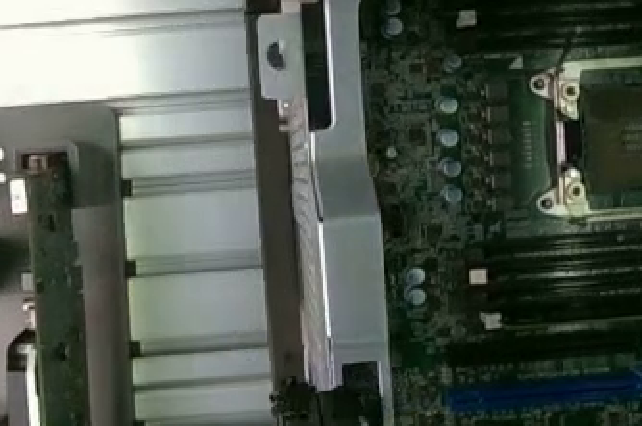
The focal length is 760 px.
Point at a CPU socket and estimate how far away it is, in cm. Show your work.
Location: (637, 137)
Opposite edges: (628, 59), (638, 216)
Span in the image = √((638 - 628)² + (216 - 59)²) = 157 px
Physical span ≈ 7.4 cm
Distance = focal length · physical span / span in the image = 760 · 7.4 / 157 = 35.8 cm
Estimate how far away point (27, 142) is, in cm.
36.5
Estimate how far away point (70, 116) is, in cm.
36.5
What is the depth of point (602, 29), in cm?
35.3
